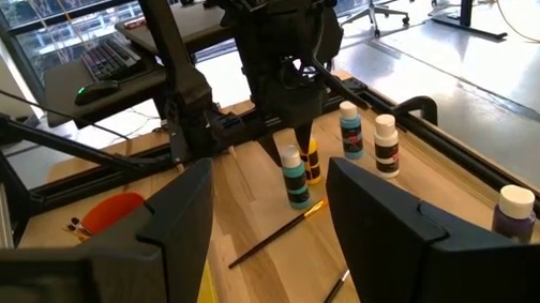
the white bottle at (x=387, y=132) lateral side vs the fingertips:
Right.
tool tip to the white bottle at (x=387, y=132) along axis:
36.5 centimetres.
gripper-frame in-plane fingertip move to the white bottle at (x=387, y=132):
Right by 19.9 centimetres; down by 15.2 centimetres.
